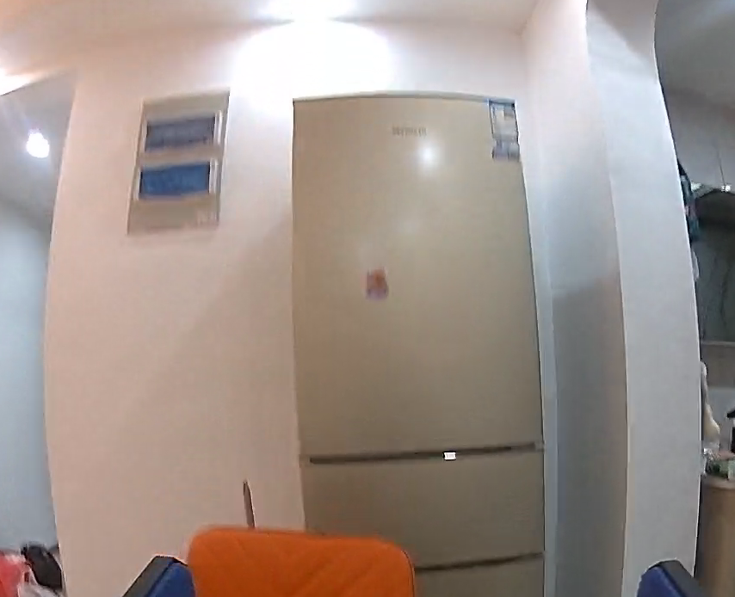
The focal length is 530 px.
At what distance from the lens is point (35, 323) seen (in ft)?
10.155

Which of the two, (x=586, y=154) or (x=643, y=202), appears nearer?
(x=643, y=202)

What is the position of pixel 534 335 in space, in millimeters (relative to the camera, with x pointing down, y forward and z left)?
(73, 1091, -356)

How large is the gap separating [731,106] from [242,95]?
2.010 meters

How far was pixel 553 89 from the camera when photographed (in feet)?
5.161

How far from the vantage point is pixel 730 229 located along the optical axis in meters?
1.646

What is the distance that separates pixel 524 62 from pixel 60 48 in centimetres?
179.9

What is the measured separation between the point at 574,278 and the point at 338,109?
0.820 m

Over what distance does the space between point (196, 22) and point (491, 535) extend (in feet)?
6.429

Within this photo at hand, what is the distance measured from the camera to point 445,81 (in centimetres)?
176.8

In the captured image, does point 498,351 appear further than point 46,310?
No

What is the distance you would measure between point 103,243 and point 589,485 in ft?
5.545

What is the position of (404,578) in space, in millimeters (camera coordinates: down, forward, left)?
(337, 575, -41)

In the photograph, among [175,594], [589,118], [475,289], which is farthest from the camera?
[589,118]

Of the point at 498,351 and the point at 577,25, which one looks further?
the point at 577,25

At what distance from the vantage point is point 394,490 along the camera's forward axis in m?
1.016

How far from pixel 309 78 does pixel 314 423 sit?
1.253 metres

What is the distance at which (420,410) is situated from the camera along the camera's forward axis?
1048mm

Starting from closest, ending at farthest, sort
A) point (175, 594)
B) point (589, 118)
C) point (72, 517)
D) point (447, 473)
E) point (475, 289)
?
point (175, 594)
point (447, 473)
point (475, 289)
point (589, 118)
point (72, 517)

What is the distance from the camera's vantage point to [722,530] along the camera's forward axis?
3.623 ft

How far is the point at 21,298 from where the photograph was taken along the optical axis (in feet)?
9.762

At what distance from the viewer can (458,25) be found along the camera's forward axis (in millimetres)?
1816

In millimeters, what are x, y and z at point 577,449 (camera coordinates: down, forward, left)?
(426, 1412, -613)
